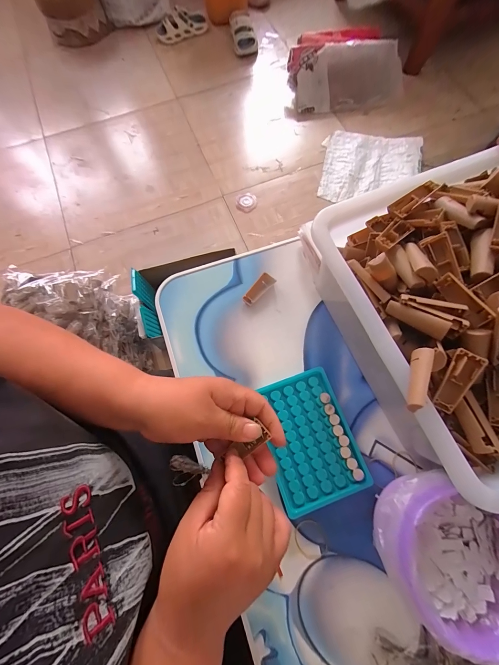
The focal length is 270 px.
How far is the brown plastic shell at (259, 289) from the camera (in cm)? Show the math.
Edge pixels: (271, 275), (246, 304)
True span ≈ 5.1 cm
Span in the image = √((271 − 246)² + (304 − 275)²) = 38 px
Distance from the camera = focal length × true span / span in the image = 270 × 5.1 / 38 = 36.2 cm
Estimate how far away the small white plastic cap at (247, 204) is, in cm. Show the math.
Edge pixels: (235, 202), (257, 202)
True span ≈ 8.3 cm
Span in the image = 257 − 235 = 22 px
Distance from the camera = focal length × true span / span in the image = 270 × 8.3 / 22 = 101.9 cm
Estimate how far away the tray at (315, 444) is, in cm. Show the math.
Edge pixels: (279, 381), (333, 502)
True span ≈ 14.8 cm
Span in the image = √((333 − 279)² + (502 − 381)²) = 133 px
Distance from the camera = focal length × true span / span in the image = 270 × 14.8 / 133 = 30.0 cm
